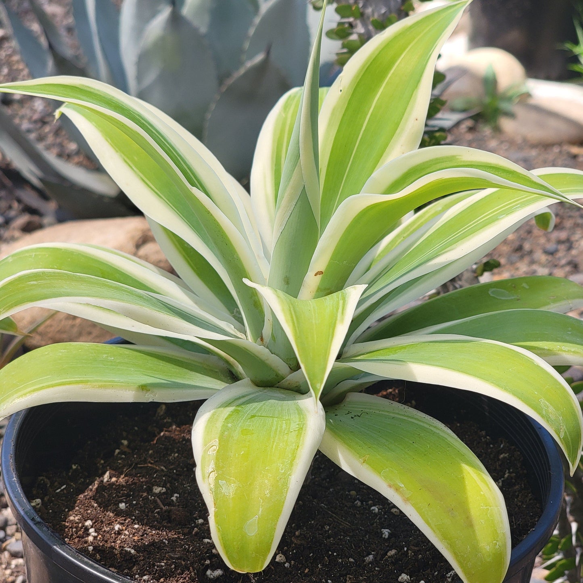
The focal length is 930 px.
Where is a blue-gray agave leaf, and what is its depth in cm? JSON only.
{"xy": [176, 70], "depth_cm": 96.6}
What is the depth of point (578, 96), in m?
1.392
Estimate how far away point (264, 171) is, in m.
0.748
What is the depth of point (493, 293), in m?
0.728
